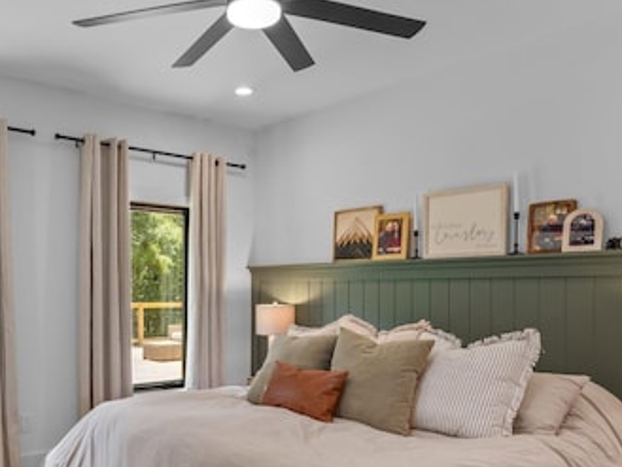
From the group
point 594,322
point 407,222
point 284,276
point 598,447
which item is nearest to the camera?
point 598,447

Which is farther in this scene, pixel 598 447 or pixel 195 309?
pixel 195 309

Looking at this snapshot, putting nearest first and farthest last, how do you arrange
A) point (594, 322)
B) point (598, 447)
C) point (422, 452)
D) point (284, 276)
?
point (422, 452)
point (598, 447)
point (594, 322)
point (284, 276)

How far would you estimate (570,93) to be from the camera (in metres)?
3.61

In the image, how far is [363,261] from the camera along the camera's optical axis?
170 inches

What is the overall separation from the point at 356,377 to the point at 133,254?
2201 millimetres

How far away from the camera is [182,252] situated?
481 cm

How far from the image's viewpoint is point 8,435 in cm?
350

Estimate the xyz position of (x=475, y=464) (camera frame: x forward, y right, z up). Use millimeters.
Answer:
(2270, 586, -843)

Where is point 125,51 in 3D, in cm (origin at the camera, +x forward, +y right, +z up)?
(356, -110, 106)

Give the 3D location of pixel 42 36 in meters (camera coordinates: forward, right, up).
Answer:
(3.29, -1.49, 1.09)

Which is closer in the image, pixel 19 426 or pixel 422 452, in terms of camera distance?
pixel 422 452

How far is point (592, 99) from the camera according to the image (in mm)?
3525

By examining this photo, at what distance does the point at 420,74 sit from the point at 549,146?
98 cm

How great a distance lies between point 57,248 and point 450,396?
105 inches

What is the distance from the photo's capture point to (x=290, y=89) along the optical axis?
4.36 m

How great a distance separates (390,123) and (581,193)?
4.43 feet

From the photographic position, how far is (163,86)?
13.6 feet

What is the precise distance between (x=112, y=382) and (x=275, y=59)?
7.85 ft

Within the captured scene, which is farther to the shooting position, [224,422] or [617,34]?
[617,34]

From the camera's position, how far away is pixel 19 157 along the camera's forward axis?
3.84 metres

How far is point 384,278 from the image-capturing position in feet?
13.9

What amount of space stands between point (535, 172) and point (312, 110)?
1.81 metres
